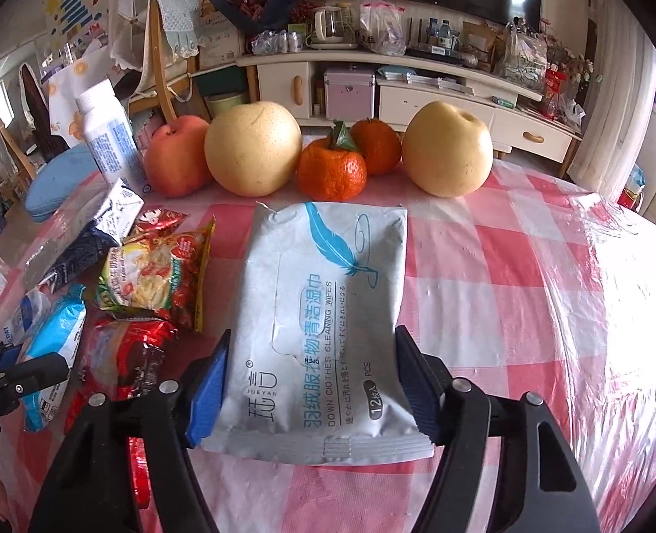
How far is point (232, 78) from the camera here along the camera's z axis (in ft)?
3.415

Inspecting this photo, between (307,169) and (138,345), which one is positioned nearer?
(138,345)

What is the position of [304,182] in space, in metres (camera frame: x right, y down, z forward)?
(-0.017, -0.063, 0.195)

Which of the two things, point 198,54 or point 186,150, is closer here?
point 186,150

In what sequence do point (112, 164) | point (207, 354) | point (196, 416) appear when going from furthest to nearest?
1. point (112, 164)
2. point (207, 354)
3. point (196, 416)

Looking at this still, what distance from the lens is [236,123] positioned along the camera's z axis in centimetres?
16.3

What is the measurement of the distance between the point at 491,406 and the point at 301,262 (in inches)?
3.91

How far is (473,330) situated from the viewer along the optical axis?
0.139 meters

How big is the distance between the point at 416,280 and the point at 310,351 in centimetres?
8.7

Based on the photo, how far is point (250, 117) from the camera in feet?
0.533

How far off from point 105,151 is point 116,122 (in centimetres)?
3.0

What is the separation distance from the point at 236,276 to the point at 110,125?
19.2 cm

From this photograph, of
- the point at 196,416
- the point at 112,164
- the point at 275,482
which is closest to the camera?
the point at 196,416

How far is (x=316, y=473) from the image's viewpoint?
9.6 cm

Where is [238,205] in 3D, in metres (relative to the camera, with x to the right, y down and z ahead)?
(-0.074, -0.051, 0.211)

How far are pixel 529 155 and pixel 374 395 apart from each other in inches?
64.36

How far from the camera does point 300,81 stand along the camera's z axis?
0.985m

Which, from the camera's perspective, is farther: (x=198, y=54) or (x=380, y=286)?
(x=198, y=54)

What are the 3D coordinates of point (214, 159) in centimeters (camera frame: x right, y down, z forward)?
(-8.5, -8.1, 17.9)

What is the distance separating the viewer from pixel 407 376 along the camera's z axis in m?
0.095

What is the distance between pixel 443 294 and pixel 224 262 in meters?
0.144

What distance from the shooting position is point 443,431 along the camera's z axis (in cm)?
6.3

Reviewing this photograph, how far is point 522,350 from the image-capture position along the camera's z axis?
0.127 meters
